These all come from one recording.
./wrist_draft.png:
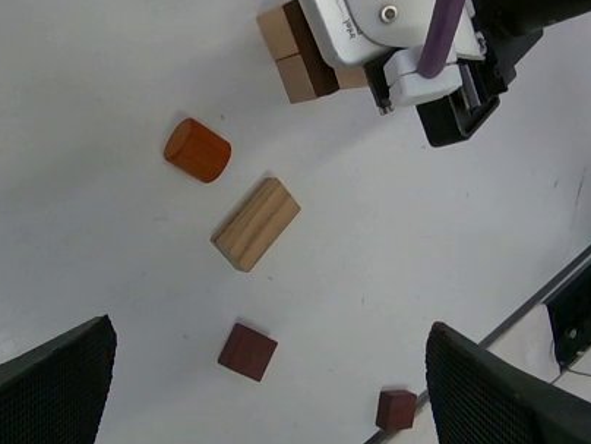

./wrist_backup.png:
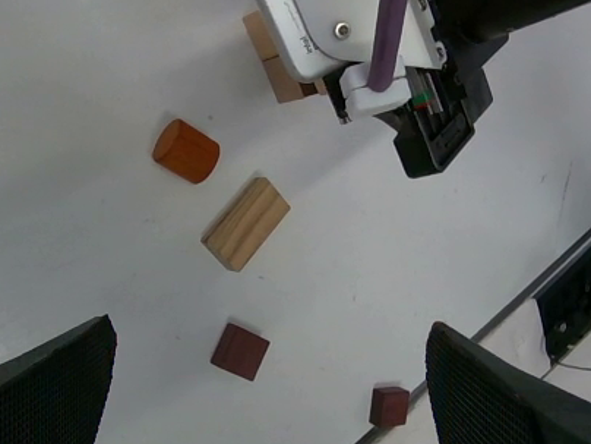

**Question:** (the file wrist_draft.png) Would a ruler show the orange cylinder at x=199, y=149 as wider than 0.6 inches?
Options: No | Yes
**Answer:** Yes

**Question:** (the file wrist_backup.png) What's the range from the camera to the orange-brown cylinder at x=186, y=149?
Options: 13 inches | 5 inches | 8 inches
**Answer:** 13 inches

